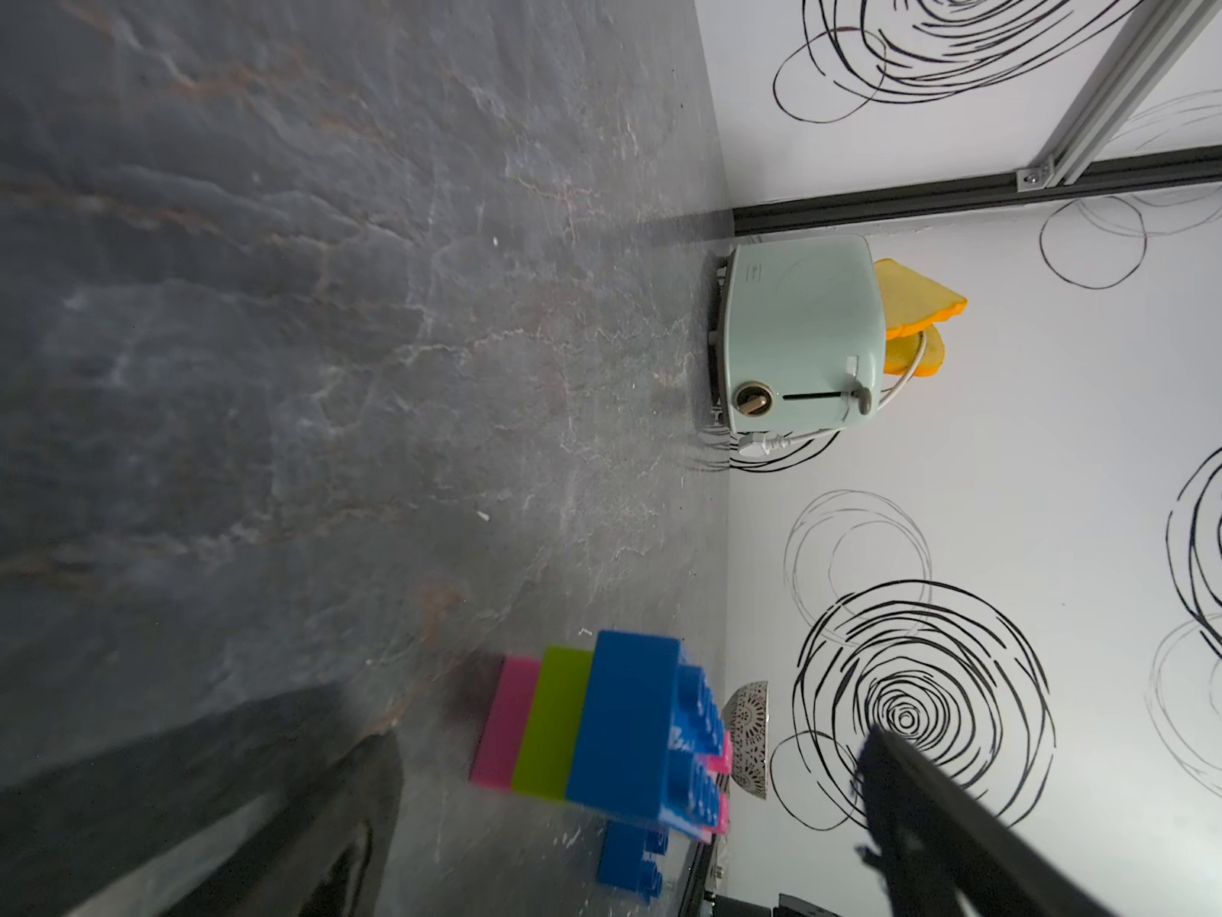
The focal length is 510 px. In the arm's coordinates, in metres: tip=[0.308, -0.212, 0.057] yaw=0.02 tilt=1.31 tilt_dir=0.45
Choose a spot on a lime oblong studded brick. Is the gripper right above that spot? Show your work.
Lime oblong studded brick: at (548, 746)
Going straight down, the gripper lands at: (396, 713)
Gap right in the image ≈ 0.020 m
Gap up in the image ≈ -0.014 m
Image right, in the arm's axes = (cos(yaw), sin(yaw)) = (cos(0.02), sin(0.02)) = (1.000, 0.020)
Image up, in the arm's axes = (-sin(yaw), cos(yaw)) = (-0.020, 1.000)
Move = gap right × image right + gap up × image up = 0.020 × (1.000, 0.020) + (-0.014) × (-0.020, 1.000) = (0.020, -0.014) m
Target = tip + move = (0.308, -0.212) + (0.020, -0.014) = (0.328, -0.226) m
Length of the move = √(0.020² + (-0.014)²) = 0.024 m
Lined up (within 0.02 m)? 0.024 ≥ 0.02, so no
